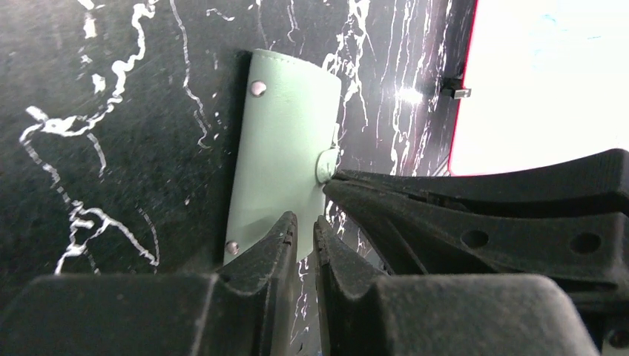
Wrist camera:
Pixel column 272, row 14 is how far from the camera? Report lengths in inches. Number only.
5.6
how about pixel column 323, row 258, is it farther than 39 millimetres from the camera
Yep
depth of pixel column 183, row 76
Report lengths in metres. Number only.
0.114
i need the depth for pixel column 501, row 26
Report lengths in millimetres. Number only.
422
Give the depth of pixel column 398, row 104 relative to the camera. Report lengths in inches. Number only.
12.6
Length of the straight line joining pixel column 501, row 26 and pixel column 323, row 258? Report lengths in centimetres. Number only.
47.3
